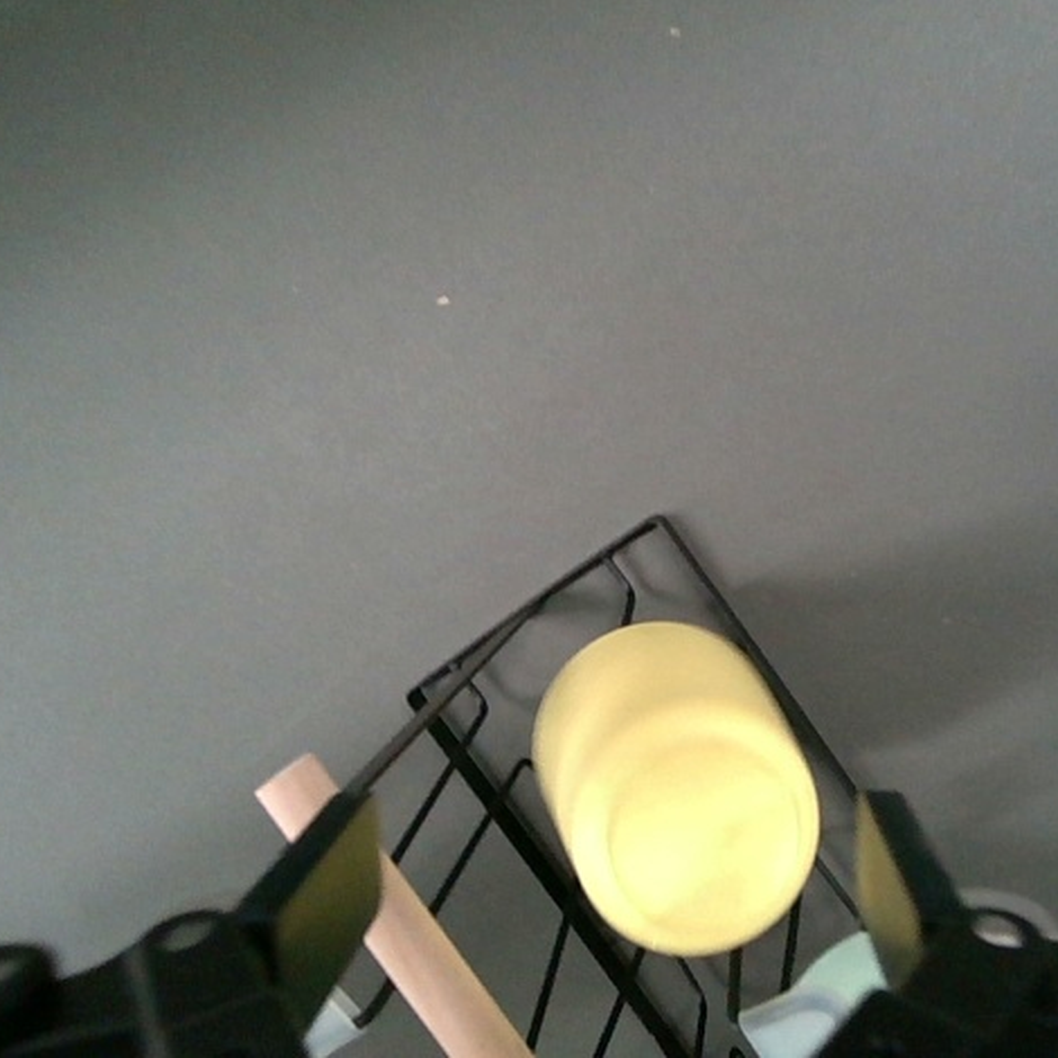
From where the picture was taken, the upturned yellow plastic cup at (676, 788) is about 19.5 centimetres away.
Measured across, the upturned yellow plastic cup at (676, 788) comes to 6.3 centimetres.
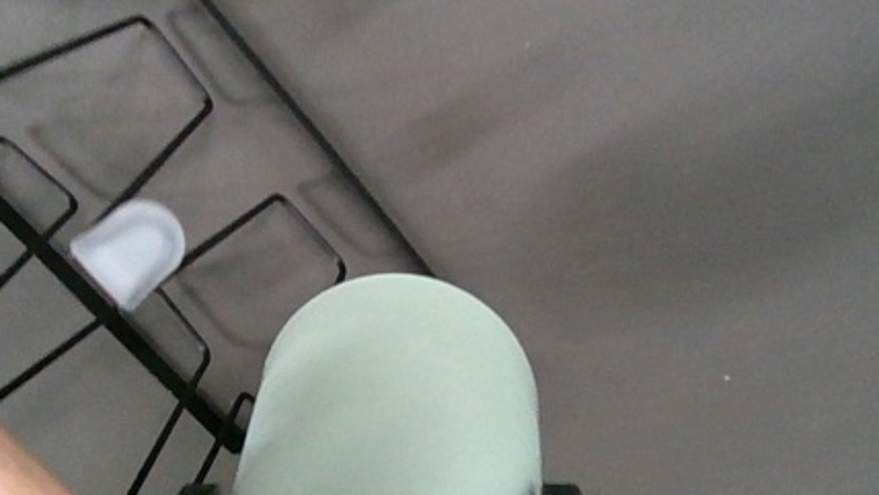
From where the picture was taken, the peg at (128, 249) is about 18.7 centimetres away.
Measured across, the peg at (128, 249) comes to 2.5 centimetres.
